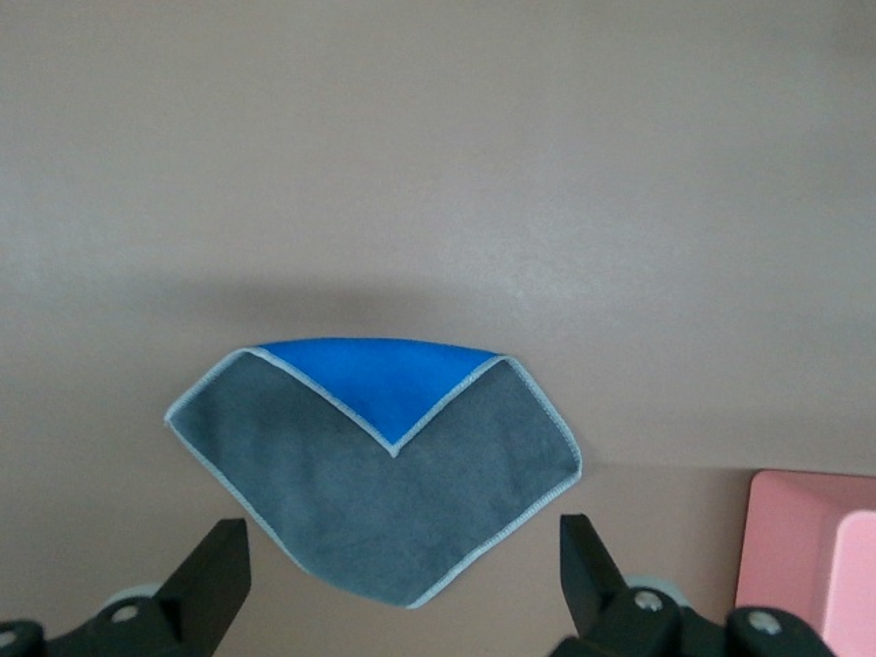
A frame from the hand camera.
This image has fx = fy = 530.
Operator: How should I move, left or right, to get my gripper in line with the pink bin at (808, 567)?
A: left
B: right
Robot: B
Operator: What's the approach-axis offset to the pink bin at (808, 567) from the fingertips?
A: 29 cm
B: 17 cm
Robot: B
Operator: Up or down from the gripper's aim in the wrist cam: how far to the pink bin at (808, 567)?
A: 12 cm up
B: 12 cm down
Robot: B
